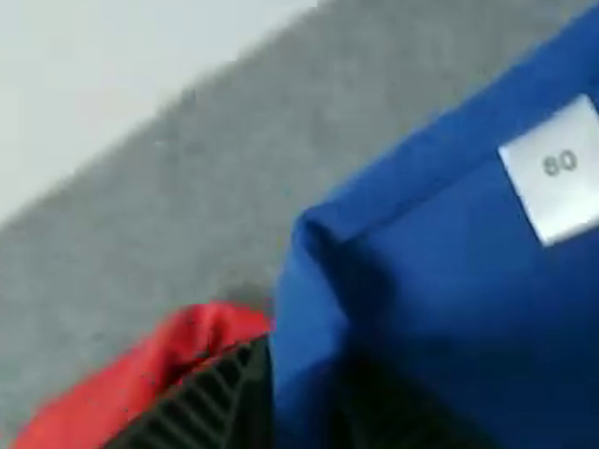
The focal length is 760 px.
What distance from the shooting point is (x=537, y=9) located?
0.369 metres

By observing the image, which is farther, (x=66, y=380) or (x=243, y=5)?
(x=243, y=5)

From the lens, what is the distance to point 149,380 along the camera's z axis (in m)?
0.319

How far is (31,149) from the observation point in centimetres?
50.3

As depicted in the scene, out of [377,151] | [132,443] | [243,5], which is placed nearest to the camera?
[132,443]

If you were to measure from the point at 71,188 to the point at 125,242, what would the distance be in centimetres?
7.3

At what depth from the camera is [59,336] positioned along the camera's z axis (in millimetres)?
441

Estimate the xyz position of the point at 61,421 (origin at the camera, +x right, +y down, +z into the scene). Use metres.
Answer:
(-0.117, 0.097, 0.385)

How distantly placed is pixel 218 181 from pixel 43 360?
0.141 meters

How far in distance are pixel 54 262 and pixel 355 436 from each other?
0.396m

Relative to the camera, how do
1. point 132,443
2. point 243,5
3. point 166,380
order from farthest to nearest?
1. point 243,5
2. point 166,380
3. point 132,443

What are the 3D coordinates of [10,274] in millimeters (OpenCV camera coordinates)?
(-180, 31, 488)

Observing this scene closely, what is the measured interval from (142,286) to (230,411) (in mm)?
322

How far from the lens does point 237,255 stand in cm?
39.9

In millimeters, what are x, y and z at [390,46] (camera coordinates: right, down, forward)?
(49, -96, 407)

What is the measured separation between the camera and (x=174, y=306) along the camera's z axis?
1.331 ft

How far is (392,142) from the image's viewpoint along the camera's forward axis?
0.379 meters

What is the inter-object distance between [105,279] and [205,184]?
7.9 cm

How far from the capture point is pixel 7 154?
0.503m

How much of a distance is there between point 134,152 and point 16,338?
13.0cm

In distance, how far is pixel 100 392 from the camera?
379 mm

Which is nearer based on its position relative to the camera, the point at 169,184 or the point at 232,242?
the point at 232,242

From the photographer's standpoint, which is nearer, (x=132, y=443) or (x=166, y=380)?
(x=132, y=443)
